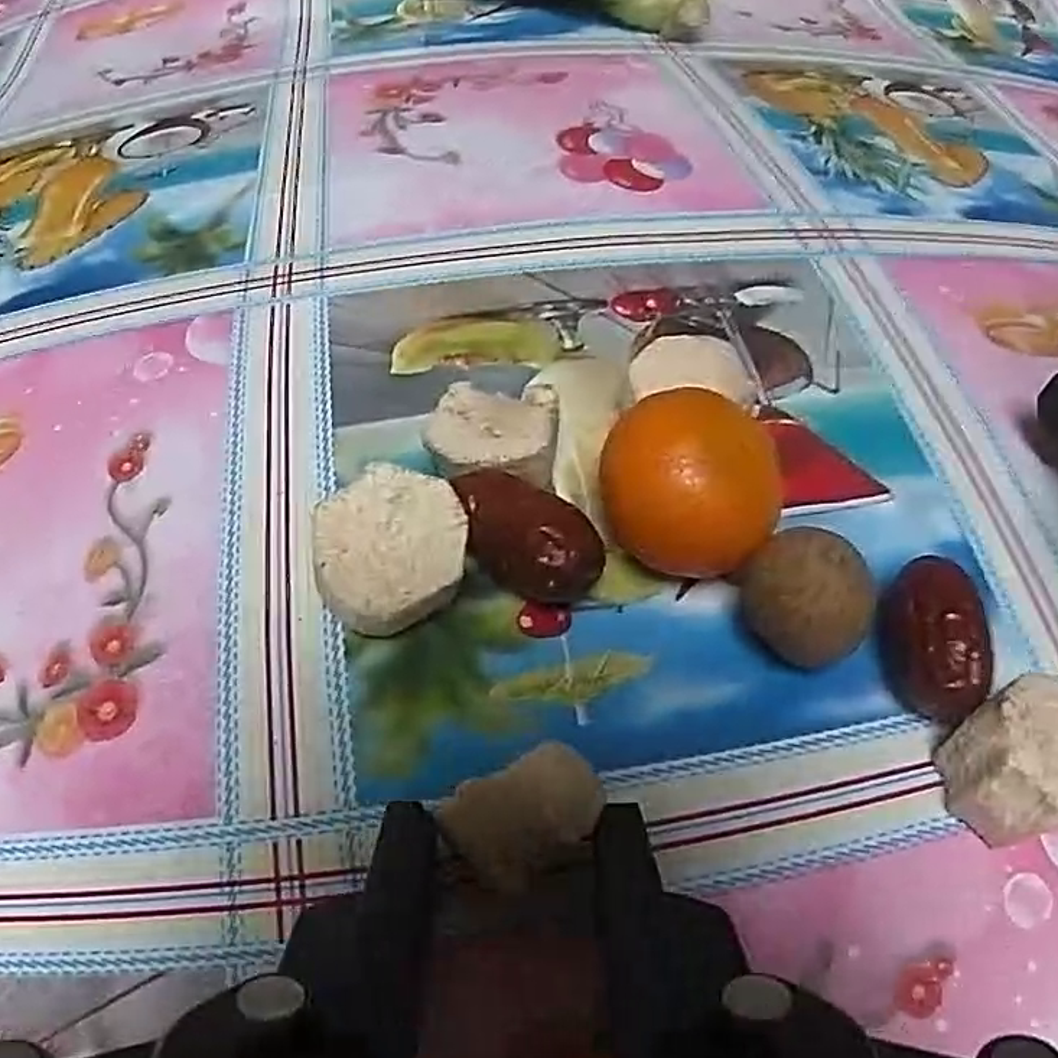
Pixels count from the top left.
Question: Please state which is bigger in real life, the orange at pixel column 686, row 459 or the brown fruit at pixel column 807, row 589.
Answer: the orange

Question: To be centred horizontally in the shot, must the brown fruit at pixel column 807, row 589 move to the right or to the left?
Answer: left

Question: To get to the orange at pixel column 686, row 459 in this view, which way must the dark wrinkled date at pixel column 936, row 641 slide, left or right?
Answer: left

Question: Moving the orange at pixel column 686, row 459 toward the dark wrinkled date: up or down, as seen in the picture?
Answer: down

